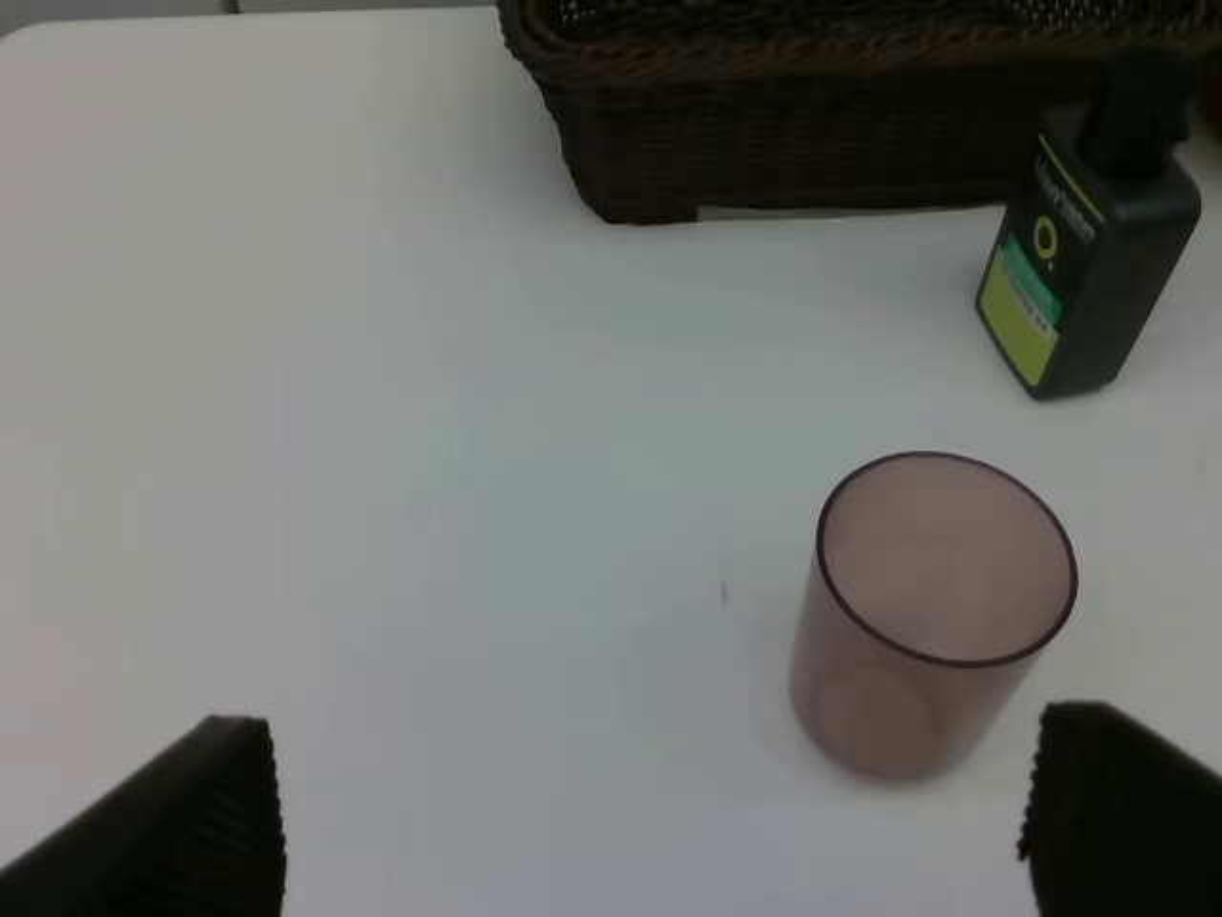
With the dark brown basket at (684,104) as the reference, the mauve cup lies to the right in the picture.
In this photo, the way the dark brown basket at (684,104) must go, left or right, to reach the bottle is right.
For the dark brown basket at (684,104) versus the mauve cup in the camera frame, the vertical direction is up.
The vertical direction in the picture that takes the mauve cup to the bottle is up.
